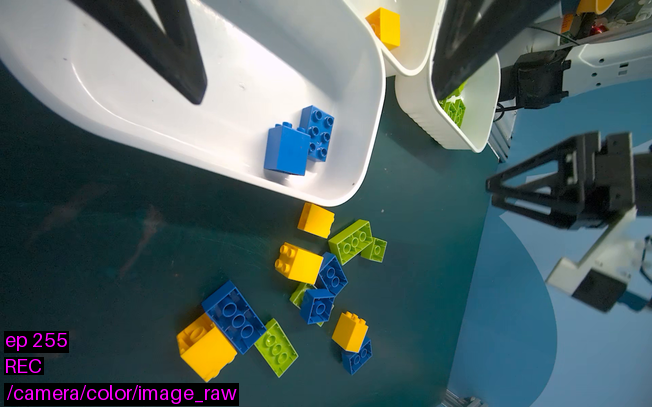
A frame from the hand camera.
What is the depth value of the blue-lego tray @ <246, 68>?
~21.4 centimeters
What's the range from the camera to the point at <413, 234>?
~44.1 centimeters
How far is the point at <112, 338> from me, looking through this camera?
~18.3 centimeters
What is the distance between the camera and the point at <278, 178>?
~24.8 centimeters
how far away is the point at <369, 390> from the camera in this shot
~42.6 centimeters
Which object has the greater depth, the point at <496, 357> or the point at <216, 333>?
the point at <496, 357>
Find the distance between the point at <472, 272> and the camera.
~69.0 centimeters
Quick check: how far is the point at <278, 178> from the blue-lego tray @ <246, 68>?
~10.1 centimeters
